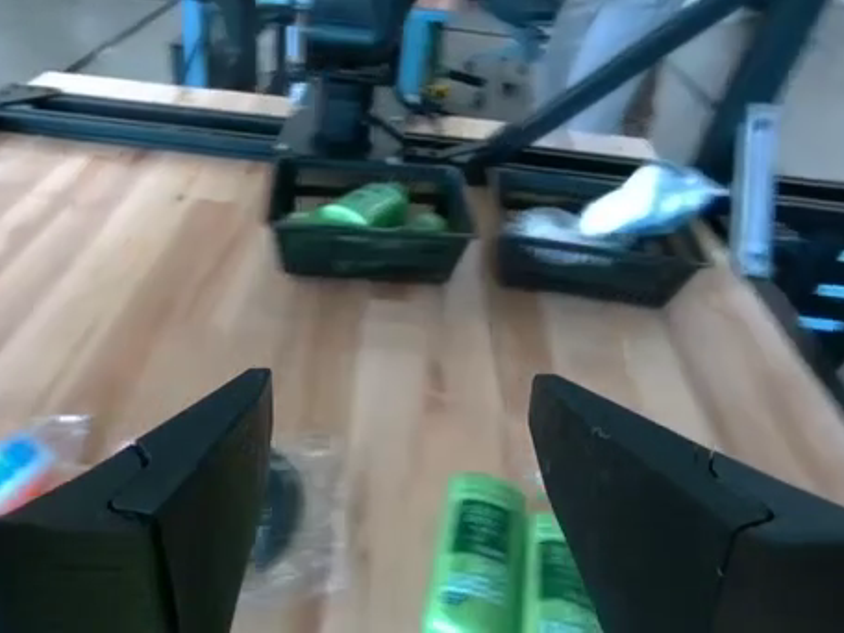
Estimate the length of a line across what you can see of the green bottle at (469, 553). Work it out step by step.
Physical size: about 3.8 cm
Edge pixels: (436, 552), (521, 557)
Size in pixels = sqrt((521 - 436)^2 + (557 - 552)^2) = 85 px
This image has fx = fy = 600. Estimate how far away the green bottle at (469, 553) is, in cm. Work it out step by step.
Depth = focal length * physical size / size in pixels = 600 * 3.8 / 85 = 26.8 cm
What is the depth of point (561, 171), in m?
0.628
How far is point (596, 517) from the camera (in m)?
0.083
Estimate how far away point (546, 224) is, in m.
0.454
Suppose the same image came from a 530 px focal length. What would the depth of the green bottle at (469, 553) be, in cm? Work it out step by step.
Depth = focal length * physical size / size in pixels = 530 * 3.8 / 85 = 23.7 cm
